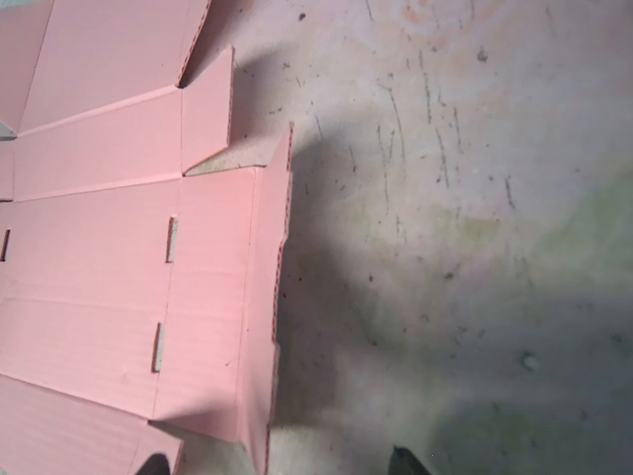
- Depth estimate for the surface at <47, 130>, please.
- 212 millimetres
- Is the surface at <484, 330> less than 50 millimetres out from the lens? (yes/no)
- No
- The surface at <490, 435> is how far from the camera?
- 102 millimetres
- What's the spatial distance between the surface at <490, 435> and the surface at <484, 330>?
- 26 millimetres
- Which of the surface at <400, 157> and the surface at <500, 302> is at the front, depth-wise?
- The surface at <500, 302>
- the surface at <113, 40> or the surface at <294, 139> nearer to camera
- The surface at <294, 139>
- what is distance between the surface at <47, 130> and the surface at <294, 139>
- 173 millimetres
